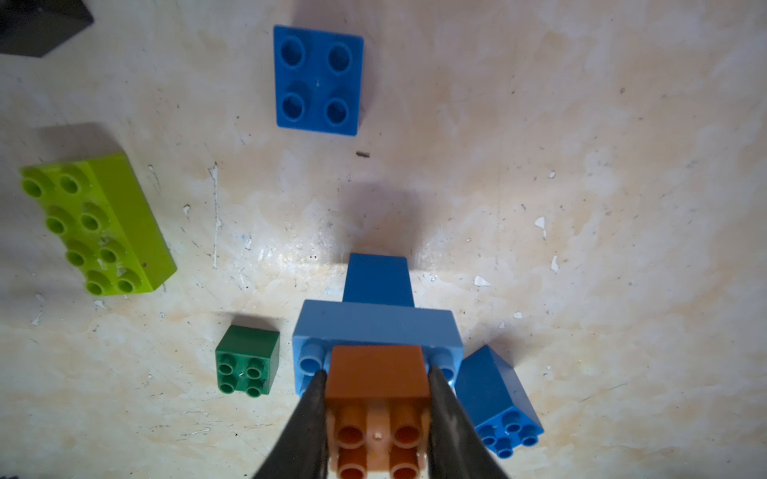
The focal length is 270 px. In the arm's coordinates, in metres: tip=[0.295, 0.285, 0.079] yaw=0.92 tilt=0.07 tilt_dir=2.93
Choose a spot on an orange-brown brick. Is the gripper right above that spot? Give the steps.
Orange-brown brick: at (375, 436)
Going straight down, the gripper lands at: (376, 383)
Offset right in the picture ~ -0.001 m
Offset up in the picture ~ 0.001 m
Picture right, in the arm's axes = (cos(yaw), sin(yaw)) = (cos(0.92), sin(0.92)) = (0.606, 0.796)
Picture up, in the arm's axes = (-sin(yaw), cos(yaw)) = (-0.796, 0.606)
Move = offset right * picture right + offset up * picture up = -0.001 * (0.606, 0.796) + 0.001 * (-0.796, 0.606) = (-0.001, 0.000) m
Goal = tip + move = (0.295, 0.285) + (-0.001, 0.000) = (0.294, 0.285) m
Distance to move = sqrt((-0.001)**2 + 0.000**2) = 0.001 m
Lined up (within 0.02 m)? 0.001 < 0.02, so yes
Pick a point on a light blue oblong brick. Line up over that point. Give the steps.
Light blue oblong brick: at (375, 322)
Going straight down, the gripper lands at: (376, 383)
Offset right in the picture ~ -0.001 m
Offset up in the picture ~ 0.012 m
Picture right, in the arm's axes = (cos(yaw), sin(yaw)) = (cos(0.92), sin(0.92)) = (0.606, 0.796)
Picture up, in the arm's axes = (-sin(yaw), cos(yaw)) = (-0.796, 0.606)
Move = offset right * picture right + offset up * picture up = -0.001 * (0.606, 0.796) + 0.012 * (-0.796, 0.606) = (-0.010, 0.006) m
Goal = tip + move = (0.295, 0.285) + (-0.010, 0.006) = (0.285, 0.291) m
Distance to move = sqrt((-0.010)**2 + 0.006**2) = 0.012 m
Lined up before the move (within 0.02 m)? 0.012 < 0.02, so yes
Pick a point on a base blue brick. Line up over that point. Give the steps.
Base blue brick: at (378, 278)
Going straight down, the gripper lands at: (376, 383)
Offset right in the picture ~ -0.001 m
Offset up in the picture ~ 0.010 m
Picture right, in the arm's axes = (cos(yaw), sin(yaw)) = (cos(0.92), sin(0.92)) = (0.606, 0.796)
Picture up, in the arm's axes = (-sin(yaw), cos(yaw)) = (-0.796, 0.606)
Move = offset right * picture right + offset up * picture up = -0.001 * (0.606, 0.796) + 0.010 * (-0.796, 0.606) = (-0.009, 0.005) m
Goal = tip + move = (0.295, 0.285) + (-0.009, 0.005) = (0.286, 0.290) m
Distance to move = sqrt((-0.009)**2 + 0.005**2) = 0.010 m
Lined up before the move (within 0.02 m)? 0.010 < 0.02, so yes
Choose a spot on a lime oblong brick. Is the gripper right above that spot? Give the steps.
Lime oblong brick: at (100, 224)
Going straight down, the gripper lands at: (376, 383)
Offset right in the picture ~ -0.124 m
Offset up in the picture ~ 0.040 m
Picture right, in the arm's axes = (cos(yaw), sin(yaw)) = (cos(0.92), sin(0.92)) = (0.606, 0.796)
Picture up, in the arm's axes = (-sin(yaw), cos(yaw)) = (-0.796, 0.606)
Move = offset right * picture right + offset up * picture up = -0.124 * (0.606, 0.796) + 0.040 * (-0.796, 0.606) = (-0.107, -0.074) m
Goal = tip + move = (0.295, 0.285) + (-0.107, -0.074) = (0.188, 0.211) m
Distance to move = sqrt((-0.107)**2 + (-0.074)**2) = 0.130 m
Lined up (within 0.02 m)? 0.130 >= 0.02, so no
